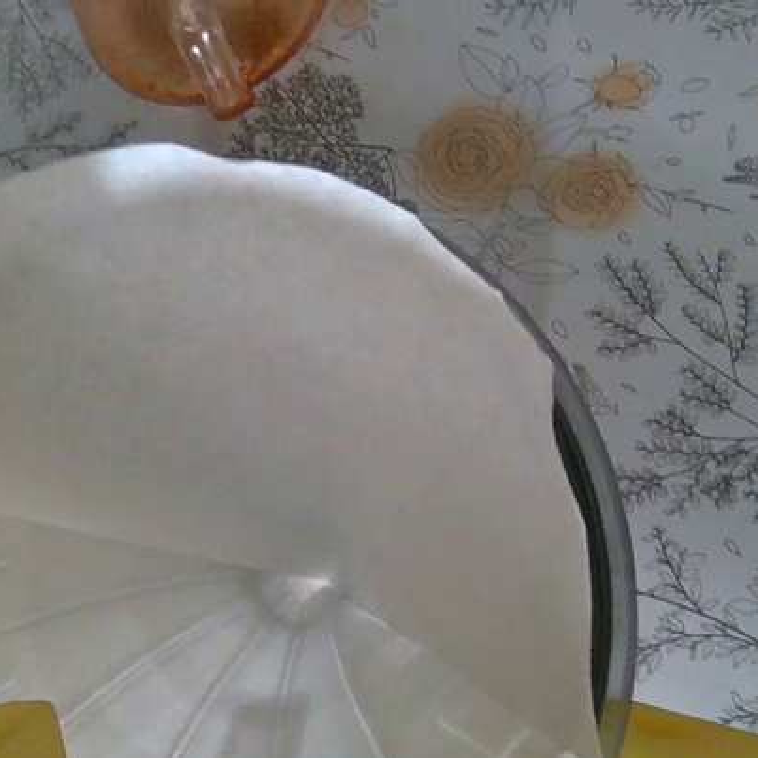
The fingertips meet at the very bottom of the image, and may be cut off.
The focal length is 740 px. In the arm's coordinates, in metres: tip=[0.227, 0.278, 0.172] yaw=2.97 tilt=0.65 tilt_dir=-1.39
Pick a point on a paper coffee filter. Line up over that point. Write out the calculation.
Paper coffee filter: pixel (189, 357)
Spot straight below the gripper: (423, 633)
Offset right in the picture ≈ -0.017 m
Offset up in the picture ≈ 0.051 m
Picture right, in the arm's axes = (cos(yaw), sin(yaw)) = (cos(2.97), sin(2.97)) = (-0.985, 0.171)
Picture up, in the arm's axes = (-sin(yaw), cos(yaw)) = (-0.171, -0.985)
Move = offset right × picture right + offset up × picture up = -0.017 × (-0.985, 0.171) + 0.051 × (-0.171, -0.985) = (0.008, -0.053) m
Target = tip + move = (0.227, 0.278) + (0.008, -0.053) = (0.235, 0.225) m
Distance to move = √(0.008² + (-0.053)²) = 0.054 m
Lined up already (within 0.02 m)? 0.054 ≥ 0.02, so no
